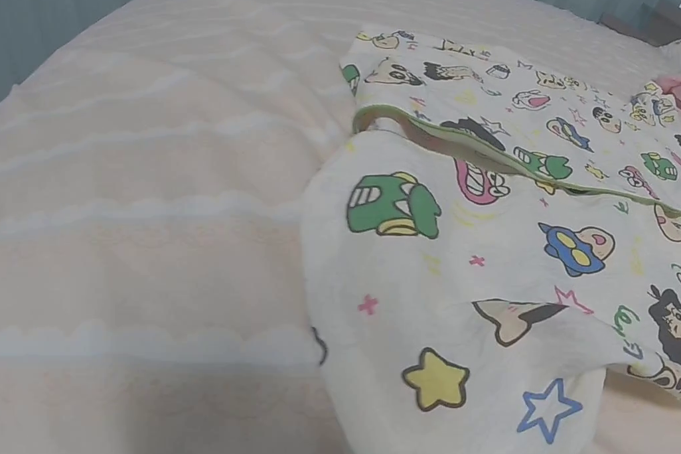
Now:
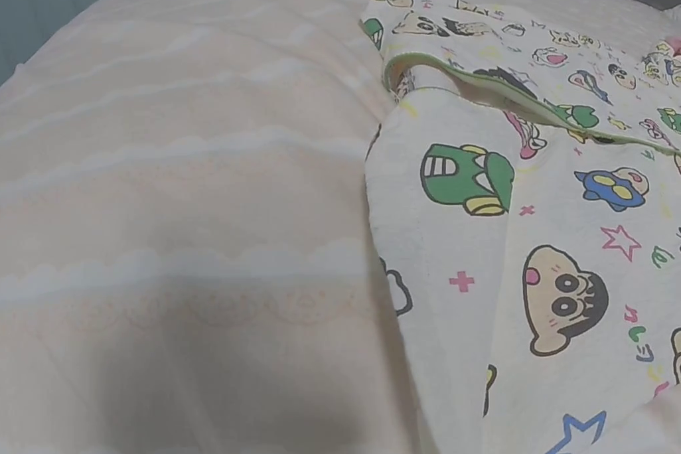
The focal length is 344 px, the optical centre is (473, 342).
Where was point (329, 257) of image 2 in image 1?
[267, 344]
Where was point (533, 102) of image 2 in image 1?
[501, 154]
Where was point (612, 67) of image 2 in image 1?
[596, 110]
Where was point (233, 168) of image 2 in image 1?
[184, 238]
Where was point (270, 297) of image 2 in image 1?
[208, 386]
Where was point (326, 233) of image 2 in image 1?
[267, 317]
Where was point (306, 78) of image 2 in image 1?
[270, 133]
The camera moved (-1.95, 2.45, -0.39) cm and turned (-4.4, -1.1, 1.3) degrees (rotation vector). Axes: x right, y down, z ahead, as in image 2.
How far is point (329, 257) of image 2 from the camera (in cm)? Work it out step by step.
Same point in image 1: (267, 344)
Lens distortion: too large to triangulate
Depth by eye ≈ 11.8 cm
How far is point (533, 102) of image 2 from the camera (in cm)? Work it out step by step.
Same point in image 1: (501, 154)
Lens distortion: too large to triangulate
Depth by eye ≈ 19.5 cm
